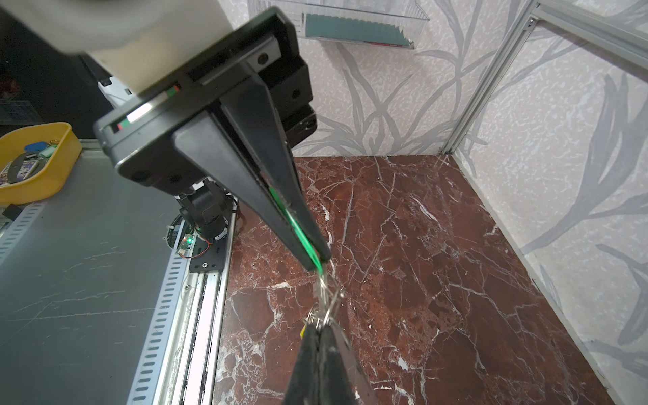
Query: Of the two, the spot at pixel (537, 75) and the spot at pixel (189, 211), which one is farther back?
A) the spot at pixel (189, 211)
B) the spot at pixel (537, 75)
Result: B
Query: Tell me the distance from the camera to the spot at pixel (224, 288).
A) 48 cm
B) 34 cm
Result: A
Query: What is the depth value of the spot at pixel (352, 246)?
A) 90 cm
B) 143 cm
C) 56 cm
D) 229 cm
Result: C
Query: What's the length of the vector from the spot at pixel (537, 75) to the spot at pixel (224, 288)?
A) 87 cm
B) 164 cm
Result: A
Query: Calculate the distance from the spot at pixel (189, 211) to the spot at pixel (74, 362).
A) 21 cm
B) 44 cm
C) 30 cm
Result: C
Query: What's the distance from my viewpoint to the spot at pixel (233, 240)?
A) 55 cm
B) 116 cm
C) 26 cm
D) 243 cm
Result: A
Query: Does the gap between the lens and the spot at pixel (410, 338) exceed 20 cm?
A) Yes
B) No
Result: A
